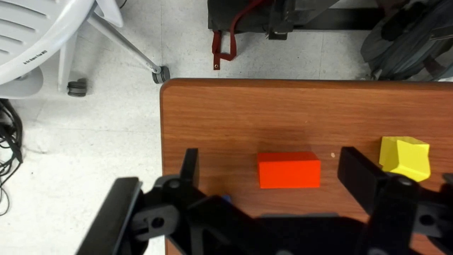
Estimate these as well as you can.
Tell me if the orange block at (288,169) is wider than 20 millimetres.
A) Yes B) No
A) Yes
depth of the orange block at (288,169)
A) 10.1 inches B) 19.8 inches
A) 10.1 inches
